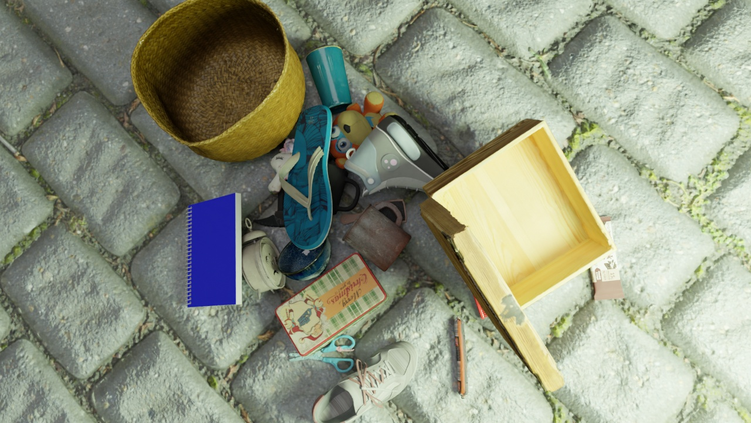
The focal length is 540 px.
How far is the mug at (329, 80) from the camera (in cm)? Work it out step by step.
Edges: (321, 47), (343, 110)
Actual span across the view: about 13.9 cm
Span in pixels = sqrt((343 - 321)^2 + (110 - 47)^2) = 67 px
Depth = focal length * actual span / span in pixels = 540 * 13.9 / 67 = 112.0 cm
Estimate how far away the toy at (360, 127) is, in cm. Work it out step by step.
Edges: (382, 96), (329, 152)
Actual span across the view: about 15.6 cm
Span in pixels = sqrt((382 - 329)^2 + (152 - 96)^2) = 77 px
Depth = focal length * actual span / span in pixels = 540 * 15.6 / 77 = 109.4 cm
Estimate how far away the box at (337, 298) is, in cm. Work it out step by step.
Edges: (288, 335), (373, 274)
Actual span across the view: about 20.5 cm
Span in pixels = sqrt((373 - 288)^2 + (335 - 274)^2) = 105 px
Depth = focal length * actual span / span in pixels = 540 * 20.5 / 105 = 105.4 cm
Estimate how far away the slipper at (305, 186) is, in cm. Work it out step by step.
Edges: (307, 108), (308, 250)
Actual span across the view: about 26.8 cm
Span in pixels = sqrt((308 - 307)^2 + (250 - 108)^2) = 142 px
Depth = focal length * actual span / span in pixels = 540 * 26.8 / 142 = 101.9 cm
